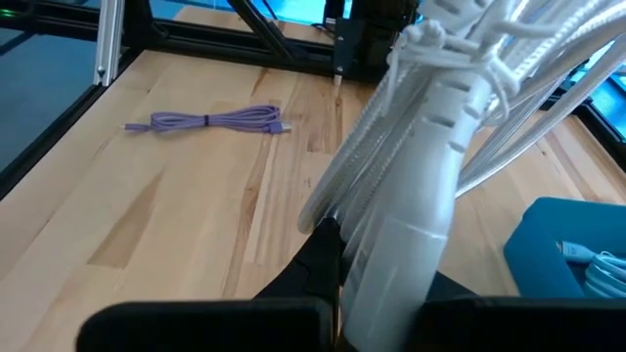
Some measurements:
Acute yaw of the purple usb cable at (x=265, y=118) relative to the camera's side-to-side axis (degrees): 7
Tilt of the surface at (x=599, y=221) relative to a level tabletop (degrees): 81
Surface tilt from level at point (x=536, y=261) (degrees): 86
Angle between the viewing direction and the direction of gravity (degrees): 43
